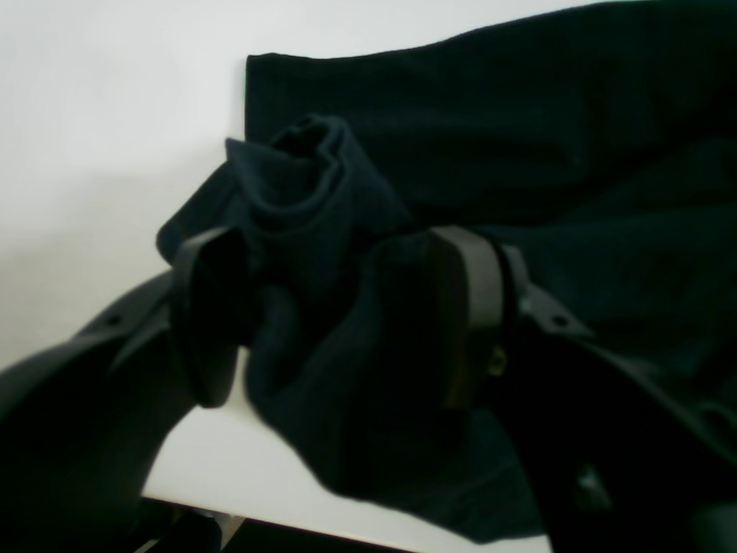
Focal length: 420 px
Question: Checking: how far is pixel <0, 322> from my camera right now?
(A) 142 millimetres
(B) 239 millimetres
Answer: B

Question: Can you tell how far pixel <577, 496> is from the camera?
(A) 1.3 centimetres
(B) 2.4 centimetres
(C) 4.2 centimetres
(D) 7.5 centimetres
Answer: D

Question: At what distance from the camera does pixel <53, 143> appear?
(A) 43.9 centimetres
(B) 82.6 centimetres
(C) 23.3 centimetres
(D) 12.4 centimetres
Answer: C

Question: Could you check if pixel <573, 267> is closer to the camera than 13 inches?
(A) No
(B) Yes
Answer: B

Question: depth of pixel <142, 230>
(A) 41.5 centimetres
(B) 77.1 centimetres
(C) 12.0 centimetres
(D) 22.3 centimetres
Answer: D

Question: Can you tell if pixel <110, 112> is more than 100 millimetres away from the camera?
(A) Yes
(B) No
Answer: A

